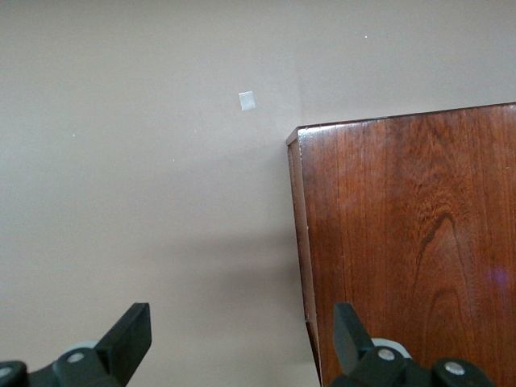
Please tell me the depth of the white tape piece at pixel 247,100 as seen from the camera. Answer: 54.0 cm
